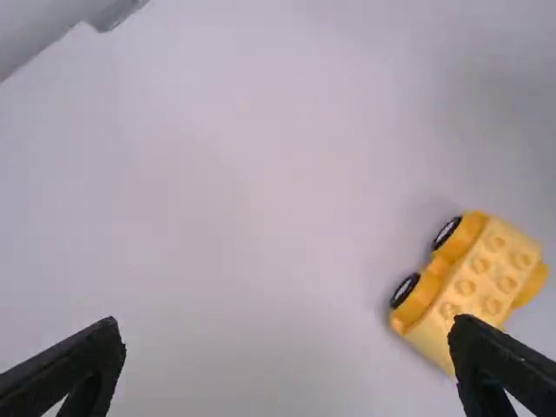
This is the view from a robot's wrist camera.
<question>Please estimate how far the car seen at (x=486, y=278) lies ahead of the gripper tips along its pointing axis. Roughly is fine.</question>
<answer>8 cm in the pointing direction.</answer>
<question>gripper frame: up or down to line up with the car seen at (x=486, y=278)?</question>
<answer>Shift down.</answer>
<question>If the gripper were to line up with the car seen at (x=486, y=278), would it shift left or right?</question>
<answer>The car seen at (x=486, y=278)? right.</answer>
